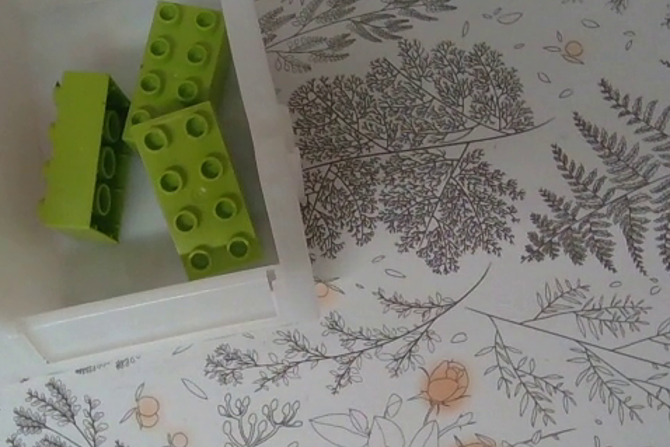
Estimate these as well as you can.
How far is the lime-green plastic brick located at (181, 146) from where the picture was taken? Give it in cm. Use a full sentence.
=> The distance between the camera and the lime-green plastic brick located at (181, 146) comes out to 20.6 cm.
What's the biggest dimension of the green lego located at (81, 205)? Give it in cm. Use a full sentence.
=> The real-world length of the green lego located at (81, 205) comes to approximately 6.5 cm.
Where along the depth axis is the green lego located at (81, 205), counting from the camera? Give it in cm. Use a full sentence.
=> From the lens, the green lego located at (81, 205) is about 21.0 cm away.
